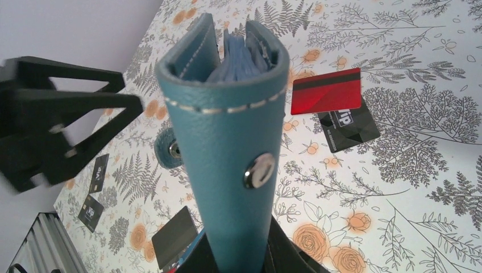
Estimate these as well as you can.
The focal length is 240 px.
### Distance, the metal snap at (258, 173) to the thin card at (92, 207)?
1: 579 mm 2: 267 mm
1

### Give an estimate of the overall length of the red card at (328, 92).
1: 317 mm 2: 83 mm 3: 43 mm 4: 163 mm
2

